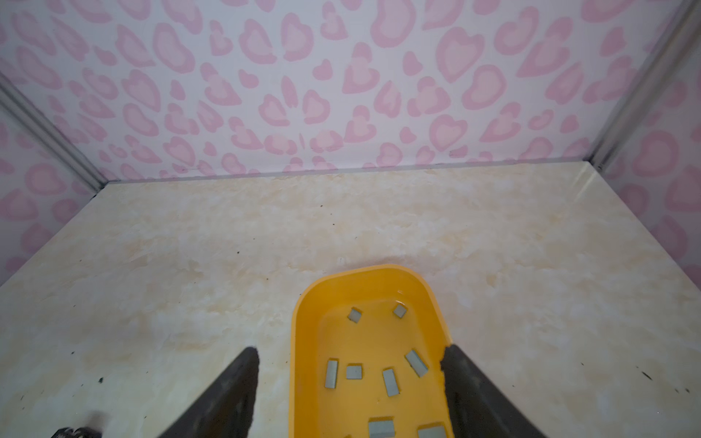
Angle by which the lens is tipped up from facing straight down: 43 deg
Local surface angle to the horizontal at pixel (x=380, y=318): 3 deg
